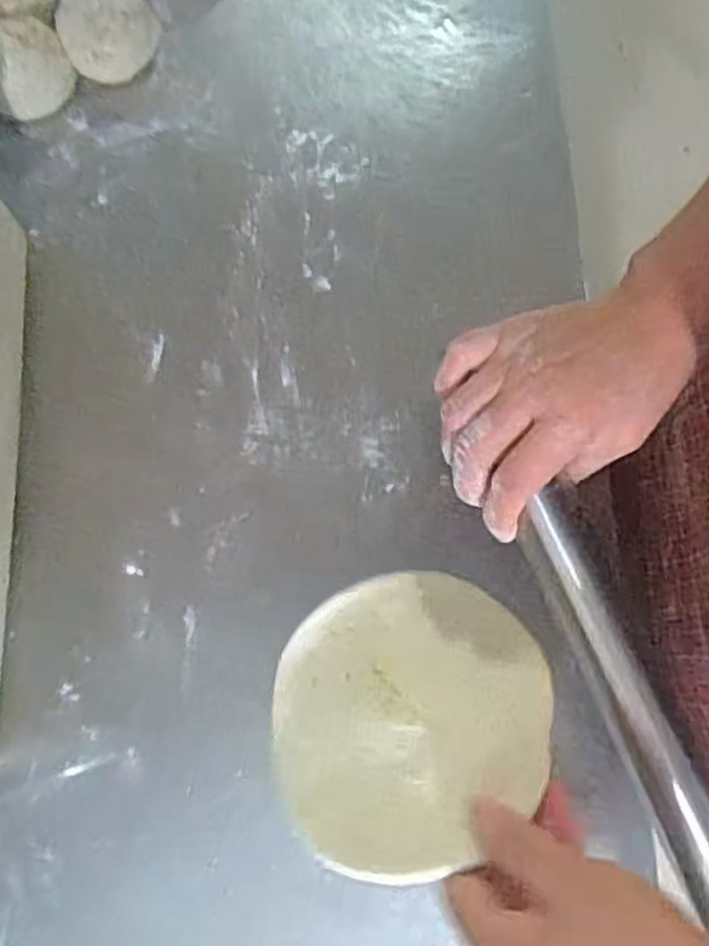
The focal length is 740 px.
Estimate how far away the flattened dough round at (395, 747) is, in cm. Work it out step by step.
Edge pixels: (411, 570), (411, 886)
Real size ~ 15.4 cm
Size in the image = 886 - 570 = 316 px
Distance = focal length * real size / size in the image = 740 * 15.4 / 316 = 36.1 cm
